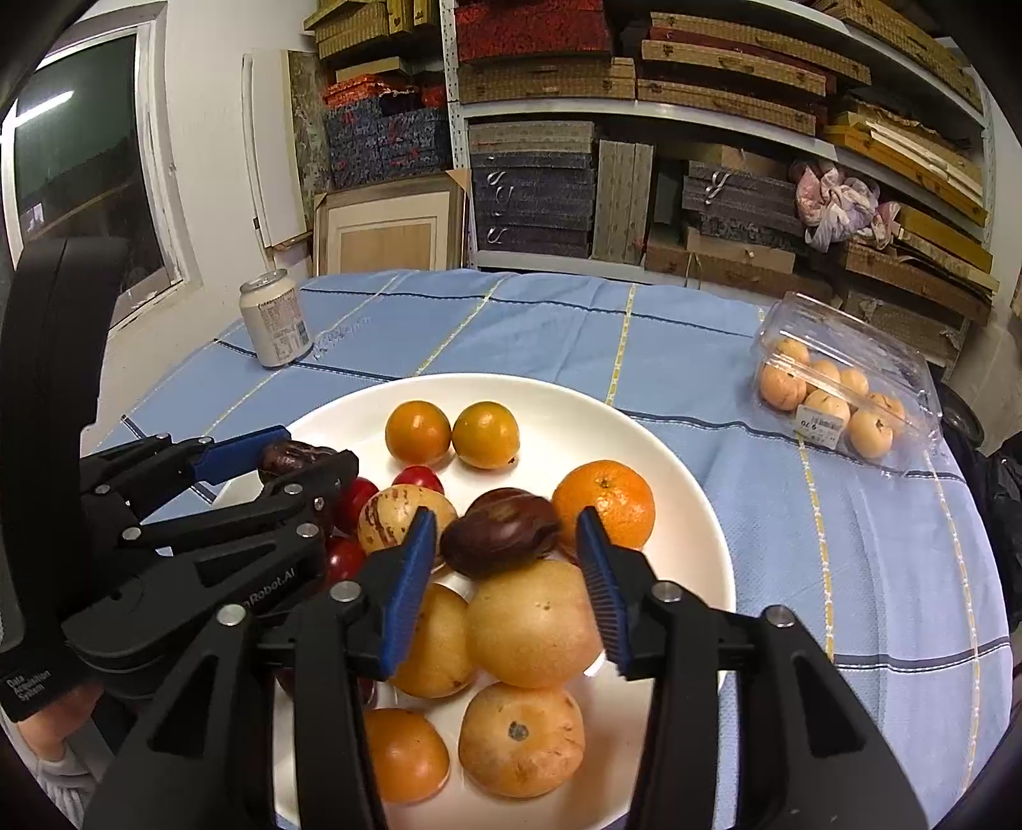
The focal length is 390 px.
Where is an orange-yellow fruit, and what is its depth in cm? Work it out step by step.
Location: (416, 433)
Endpoints: (385, 432), (451, 432)
Size in pixels = 451 - 385 = 66 px
Real size ≈ 3.8 cm
Depth = focal length * real size / size in pixels = 390 * 3.8 / 66 = 22.5 cm
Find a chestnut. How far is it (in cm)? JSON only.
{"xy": [505, 534], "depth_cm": 12.4}
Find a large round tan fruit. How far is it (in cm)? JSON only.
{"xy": [523, 739], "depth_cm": 9.3}
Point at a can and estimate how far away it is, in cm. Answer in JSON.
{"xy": [271, 312], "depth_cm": 32.2}
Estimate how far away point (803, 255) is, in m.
0.847
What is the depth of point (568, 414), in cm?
23.0
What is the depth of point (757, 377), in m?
0.276
